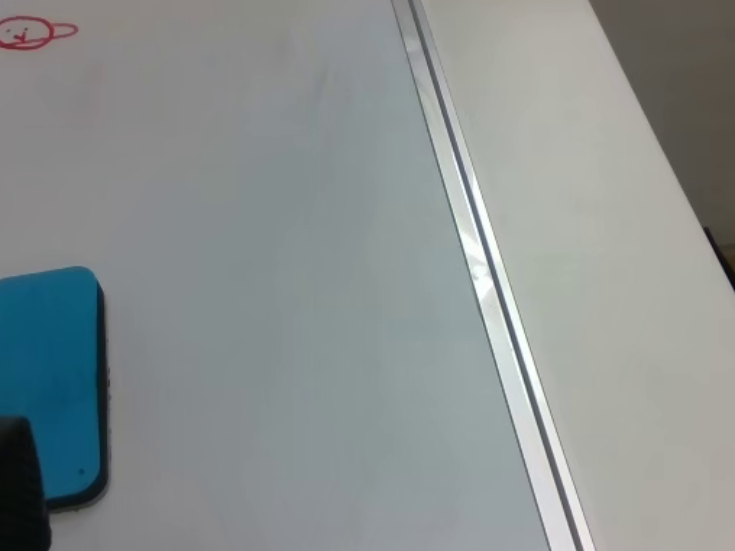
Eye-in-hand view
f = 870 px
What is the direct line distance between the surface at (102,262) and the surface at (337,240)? 12.4 cm
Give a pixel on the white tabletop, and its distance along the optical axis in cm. (618,214), 46.6 cm
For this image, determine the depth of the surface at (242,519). 36.9 cm
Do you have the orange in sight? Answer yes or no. No
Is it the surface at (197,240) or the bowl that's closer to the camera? No bowl in this image
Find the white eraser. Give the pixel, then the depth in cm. No white eraser in this image
